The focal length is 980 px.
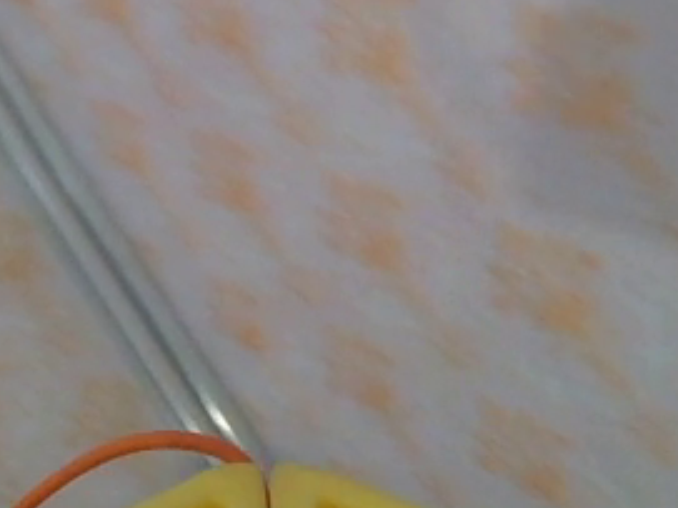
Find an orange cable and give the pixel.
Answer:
(98, 456)

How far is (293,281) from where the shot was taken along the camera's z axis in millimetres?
503

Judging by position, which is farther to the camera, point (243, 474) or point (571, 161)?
point (571, 161)

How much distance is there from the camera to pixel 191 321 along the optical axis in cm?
60.0

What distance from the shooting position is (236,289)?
546mm

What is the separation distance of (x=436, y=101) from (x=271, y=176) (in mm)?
121

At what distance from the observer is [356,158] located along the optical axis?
1.399ft

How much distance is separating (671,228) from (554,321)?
73 millimetres

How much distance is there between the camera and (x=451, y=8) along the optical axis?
1.155 ft

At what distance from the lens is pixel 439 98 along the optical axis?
377 millimetres

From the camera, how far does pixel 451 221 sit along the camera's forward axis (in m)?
0.406

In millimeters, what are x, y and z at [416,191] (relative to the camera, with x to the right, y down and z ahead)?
(32, -27, 411)

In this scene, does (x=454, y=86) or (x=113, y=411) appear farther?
(x=113, y=411)

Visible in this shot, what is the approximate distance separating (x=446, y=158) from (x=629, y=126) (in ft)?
0.273

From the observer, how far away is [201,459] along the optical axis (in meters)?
0.612

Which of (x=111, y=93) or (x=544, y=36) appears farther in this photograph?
(x=111, y=93)

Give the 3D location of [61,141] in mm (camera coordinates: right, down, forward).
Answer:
(-176, -71, 605)

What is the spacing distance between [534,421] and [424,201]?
0.105 m
